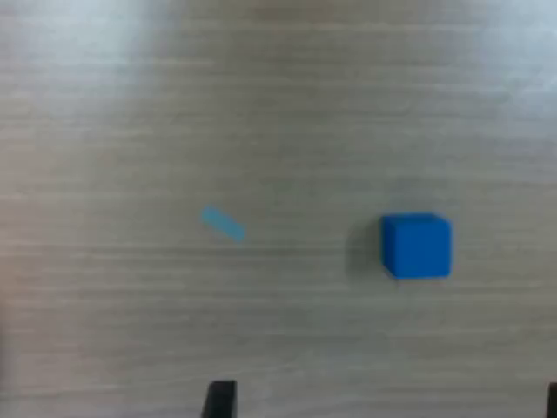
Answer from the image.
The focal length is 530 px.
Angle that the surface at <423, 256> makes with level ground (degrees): 1
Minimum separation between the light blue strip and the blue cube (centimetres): 6.7
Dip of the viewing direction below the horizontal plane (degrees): 80
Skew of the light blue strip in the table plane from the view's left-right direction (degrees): 33
